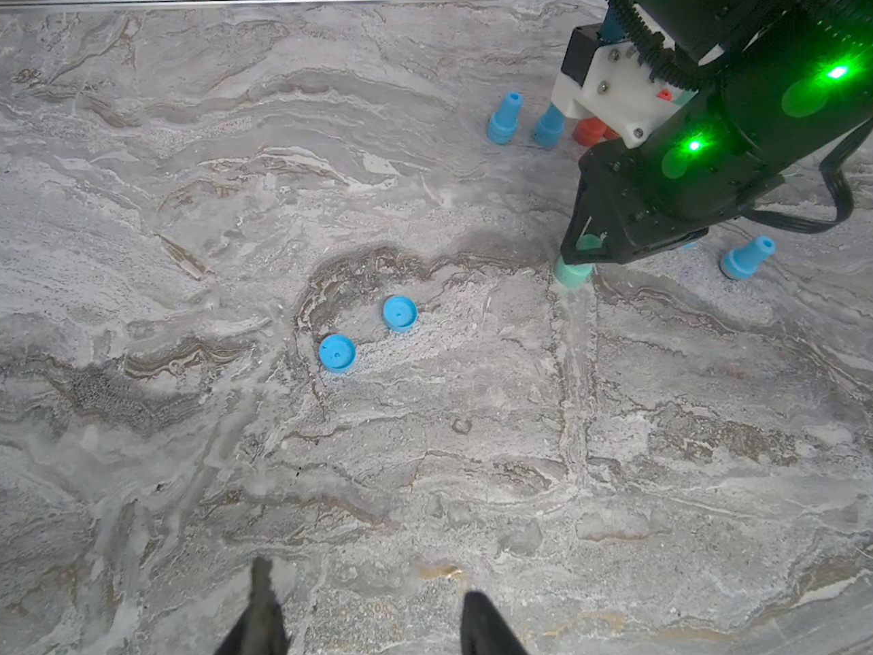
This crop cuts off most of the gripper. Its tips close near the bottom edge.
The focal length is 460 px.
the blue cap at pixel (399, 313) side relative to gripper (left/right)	Right.
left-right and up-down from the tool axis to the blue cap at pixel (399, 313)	21 millimetres right; 40 millimetres down.
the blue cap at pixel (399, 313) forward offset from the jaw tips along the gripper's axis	266 millimetres.
